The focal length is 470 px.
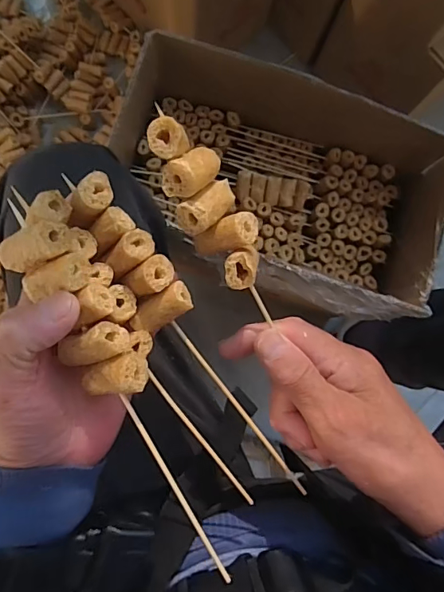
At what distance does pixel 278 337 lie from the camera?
0.273 meters

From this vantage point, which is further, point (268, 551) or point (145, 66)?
point (145, 66)

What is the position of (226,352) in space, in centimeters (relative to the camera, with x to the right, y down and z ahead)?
(0.3, 3.4, 28.8)

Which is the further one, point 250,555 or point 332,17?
point 332,17

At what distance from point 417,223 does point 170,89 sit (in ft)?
1.166

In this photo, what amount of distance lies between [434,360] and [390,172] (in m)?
0.244

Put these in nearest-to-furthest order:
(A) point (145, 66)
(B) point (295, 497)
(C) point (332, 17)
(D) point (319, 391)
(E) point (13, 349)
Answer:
(E) point (13, 349) → (D) point (319, 391) → (B) point (295, 497) → (A) point (145, 66) → (C) point (332, 17)

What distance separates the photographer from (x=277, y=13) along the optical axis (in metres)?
0.793

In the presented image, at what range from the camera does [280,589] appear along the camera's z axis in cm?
29.1

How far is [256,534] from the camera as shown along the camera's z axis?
329mm

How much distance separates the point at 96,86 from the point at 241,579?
2.422ft

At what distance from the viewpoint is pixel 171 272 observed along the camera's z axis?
0.254 m

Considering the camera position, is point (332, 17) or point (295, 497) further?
point (332, 17)

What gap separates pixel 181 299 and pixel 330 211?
0.402 m

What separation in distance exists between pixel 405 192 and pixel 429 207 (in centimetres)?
10.8

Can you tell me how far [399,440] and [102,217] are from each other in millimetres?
196

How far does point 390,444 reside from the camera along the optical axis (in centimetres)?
25.1

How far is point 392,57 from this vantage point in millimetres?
671

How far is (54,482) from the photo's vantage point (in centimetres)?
25.6

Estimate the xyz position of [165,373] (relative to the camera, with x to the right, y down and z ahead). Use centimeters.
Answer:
(-4.6, 6.2, 38.1)

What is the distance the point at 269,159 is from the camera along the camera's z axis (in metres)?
0.629

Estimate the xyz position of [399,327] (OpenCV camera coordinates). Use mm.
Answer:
(231, 41, 613)

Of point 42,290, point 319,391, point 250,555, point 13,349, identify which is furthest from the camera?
point 250,555
